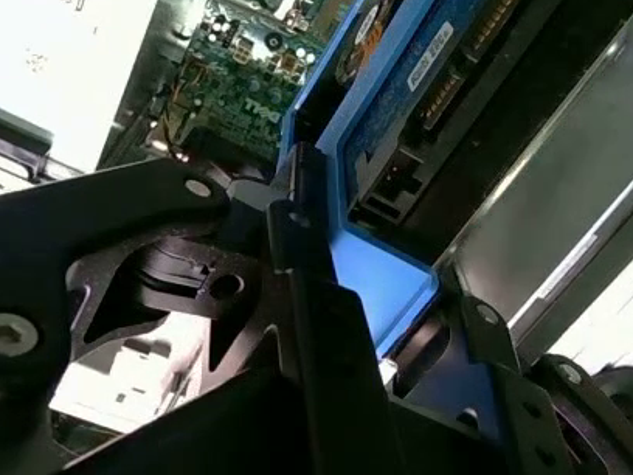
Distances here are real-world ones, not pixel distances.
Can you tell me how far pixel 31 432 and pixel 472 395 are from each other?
0.068 m

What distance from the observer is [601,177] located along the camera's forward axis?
33.1 centimetres

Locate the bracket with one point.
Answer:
(366, 284)

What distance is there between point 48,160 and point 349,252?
0.216 meters

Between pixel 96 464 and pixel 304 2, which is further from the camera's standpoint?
pixel 304 2

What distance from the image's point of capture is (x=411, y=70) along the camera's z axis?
142mm

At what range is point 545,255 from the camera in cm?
34.7

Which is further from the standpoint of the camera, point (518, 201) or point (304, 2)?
point (518, 201)

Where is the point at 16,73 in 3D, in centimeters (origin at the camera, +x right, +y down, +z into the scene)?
(-13.5, -7.4, 27.7)

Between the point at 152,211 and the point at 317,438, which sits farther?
the point at 152,211

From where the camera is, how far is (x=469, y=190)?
13.8 cm

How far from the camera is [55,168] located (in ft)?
0.985

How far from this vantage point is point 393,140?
138 mm

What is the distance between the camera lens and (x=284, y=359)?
86 mm

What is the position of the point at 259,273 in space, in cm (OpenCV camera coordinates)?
(-1.0, 0.7, 11.2)

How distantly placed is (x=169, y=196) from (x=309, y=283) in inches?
1.12

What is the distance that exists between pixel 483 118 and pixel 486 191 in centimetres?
1.7

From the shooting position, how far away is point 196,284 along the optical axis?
11.1cm
